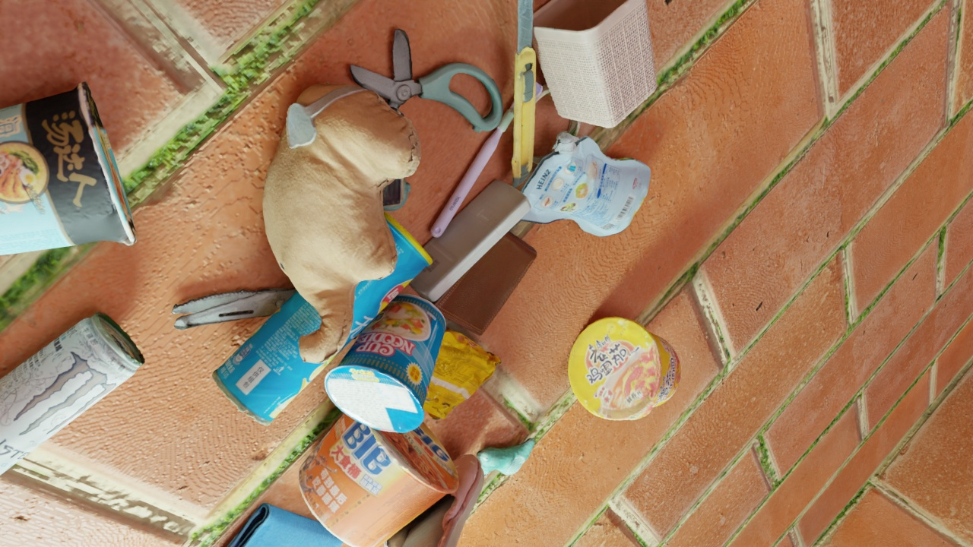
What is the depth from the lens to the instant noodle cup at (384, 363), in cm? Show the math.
Edges: (440, 312), (352, 418)
Physical span parallel to the image plane ≈ 13.4 cm
Span in pixels = √((440 − 352)² + (418 − 312)²) = 138 px
Focal length ≈ 700 px
Depth = focal length × physical span / span in pixels = 700 × 13.4 / 138 = 68.0 cm
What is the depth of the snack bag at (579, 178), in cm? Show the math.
Edges: (532, 174), (644, 198)
Physical span parallel to the image plane ≈ 13.4 cm
Span in pixels = √((644 − 532)² + (198 − 174)²) = 115 px
Depth = focal length × physical span / span in pixels = 700 × 13.4 / 115 = 81.6 cm
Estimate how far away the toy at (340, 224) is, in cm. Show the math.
Edges: (368, 89), (304, 361)
Physical span parallel to the image plane ≈ 23.0 cm
Span in pixels = √((368 − 304)² + (361 − 89)²) = 279 px
Depth = focal length × physical span / span in pixels = 700 × 23.0 / 279 = 57.7 cm
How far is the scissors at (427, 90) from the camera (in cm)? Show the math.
Edges: (383, 199), (502, 99)
Physical span parallel to the image plane ≈ 14.6 cm
Span in pixels = √((502 − 383)² + (199 − 99)²) = 155 px
Depth = focal length × physical span / span in pixels = 700 × 14.6 / 155 = 65.9 cm
